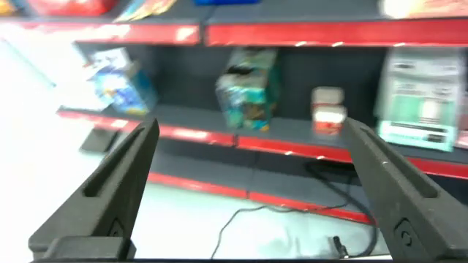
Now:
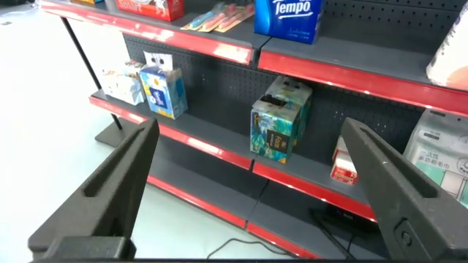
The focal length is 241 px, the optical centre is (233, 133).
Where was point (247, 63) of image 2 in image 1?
[197, 42]
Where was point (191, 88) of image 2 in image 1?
[156, 76]
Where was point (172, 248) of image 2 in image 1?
[184, 233]
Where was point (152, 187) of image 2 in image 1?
[150, 182]
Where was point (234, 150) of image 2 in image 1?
[214, 129]
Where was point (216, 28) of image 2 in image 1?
[156, 10]
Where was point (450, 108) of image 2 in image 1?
[413, 41]
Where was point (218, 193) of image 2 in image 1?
[214, 171]
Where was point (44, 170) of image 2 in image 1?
[40, 194]
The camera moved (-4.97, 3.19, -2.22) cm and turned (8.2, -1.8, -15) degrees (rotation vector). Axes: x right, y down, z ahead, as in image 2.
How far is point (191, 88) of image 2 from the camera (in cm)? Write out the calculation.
Match in image 1: (156, 76)
Lens distortion: small
Without the rotation = (156, 76) rotated by (-8.2, 1.8, 15) degrees = (179, 95)
Shift in x = 179 - 191 = -12 px
Pixels from centre = 179 - 233 = -54 px
Depth = (focal length × move right - pixels from centre × move ahead) / shift = (241 × (-4.97) - (-54) × (-2.22)) / (-12) = (-1197.77 - 119.88) / (-12) = -1317.65 / (-12) = 109.8 cm
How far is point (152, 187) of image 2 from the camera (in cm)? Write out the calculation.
Match in image 1: (150, 182)
Lens distortion: small
Without the rotation = (150, 182) rotated by (-8.2, 1.8, 15) degrees = (141, 195)
Shift in x = 141 - 152 = -11 px
Pixels from centre = 141 - 233 = -92 px
Depth = (focal length × move right - pixels from centre × move ahead) / shift = (241 × (-4.97) - (-92) × (-2.22)) / (-11) = (-1197.77 - 204.24) / (-11) = -1402.01 / (-11) = 127.5 cm
